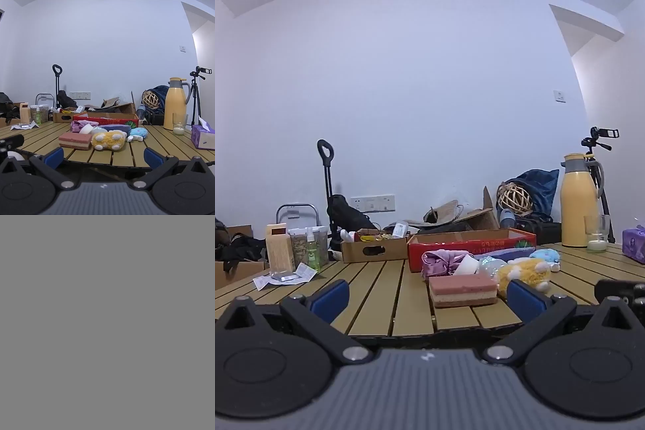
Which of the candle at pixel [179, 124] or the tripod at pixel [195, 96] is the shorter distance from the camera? the candle
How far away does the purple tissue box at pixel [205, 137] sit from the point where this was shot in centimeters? 32.1 cm
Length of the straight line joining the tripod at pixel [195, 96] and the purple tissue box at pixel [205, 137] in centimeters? 89.4 cm
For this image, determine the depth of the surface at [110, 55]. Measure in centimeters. 133.9 cm
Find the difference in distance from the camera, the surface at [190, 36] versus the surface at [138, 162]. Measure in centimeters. 93.5 cm
